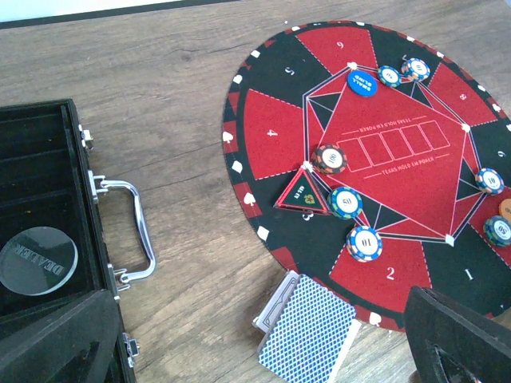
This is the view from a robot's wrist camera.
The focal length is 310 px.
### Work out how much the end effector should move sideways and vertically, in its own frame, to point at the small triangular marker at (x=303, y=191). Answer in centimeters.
right: 5.2, down: 8.2

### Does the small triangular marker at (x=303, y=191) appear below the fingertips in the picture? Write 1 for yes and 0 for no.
0

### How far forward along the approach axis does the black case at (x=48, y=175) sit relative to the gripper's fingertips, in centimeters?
21.7

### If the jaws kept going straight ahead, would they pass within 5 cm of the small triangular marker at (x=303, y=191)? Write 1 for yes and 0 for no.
0

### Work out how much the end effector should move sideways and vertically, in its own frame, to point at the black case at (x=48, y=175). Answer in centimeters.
left: 21.2, down: 4.2

